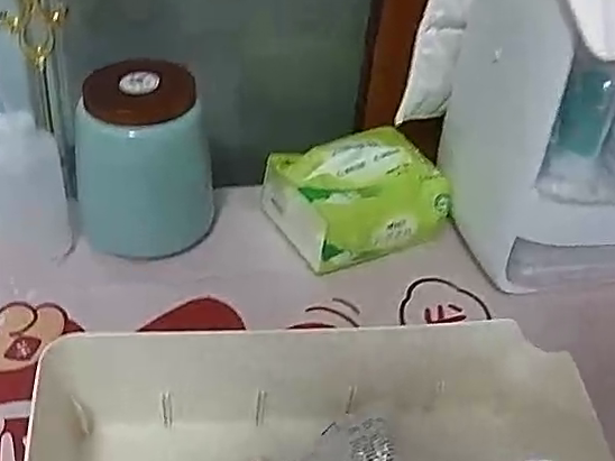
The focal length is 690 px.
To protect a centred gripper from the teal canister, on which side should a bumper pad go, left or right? left
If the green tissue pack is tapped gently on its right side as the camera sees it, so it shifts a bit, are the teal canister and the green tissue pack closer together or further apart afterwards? closer together
